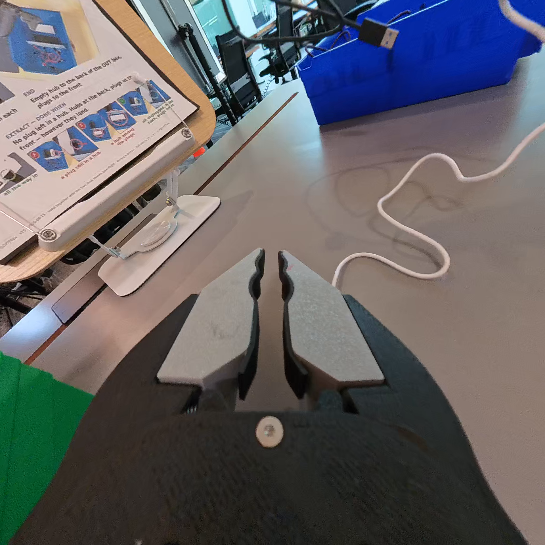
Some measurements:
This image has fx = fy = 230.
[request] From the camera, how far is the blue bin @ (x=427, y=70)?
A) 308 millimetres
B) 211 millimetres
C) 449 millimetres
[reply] A
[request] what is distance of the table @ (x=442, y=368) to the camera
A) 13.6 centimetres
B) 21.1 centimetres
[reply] A
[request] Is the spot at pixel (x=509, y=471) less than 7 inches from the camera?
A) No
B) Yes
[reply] B
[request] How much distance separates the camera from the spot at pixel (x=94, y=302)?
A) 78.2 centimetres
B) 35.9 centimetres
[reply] B
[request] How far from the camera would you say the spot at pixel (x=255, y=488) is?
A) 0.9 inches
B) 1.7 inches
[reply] B
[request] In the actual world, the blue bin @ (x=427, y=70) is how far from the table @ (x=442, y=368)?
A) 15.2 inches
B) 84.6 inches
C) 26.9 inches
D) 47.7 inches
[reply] A
